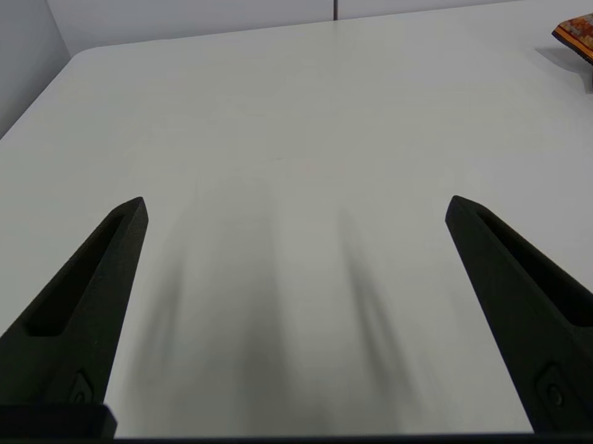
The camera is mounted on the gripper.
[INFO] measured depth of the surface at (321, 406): 0.17 metres
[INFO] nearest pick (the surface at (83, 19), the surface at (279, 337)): The surface at (279, 337)
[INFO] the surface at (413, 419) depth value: 0.17 metres
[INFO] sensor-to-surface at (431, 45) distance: 0.49 metres
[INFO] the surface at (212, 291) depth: 0.22 metres
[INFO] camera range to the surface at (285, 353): 0.19 metres
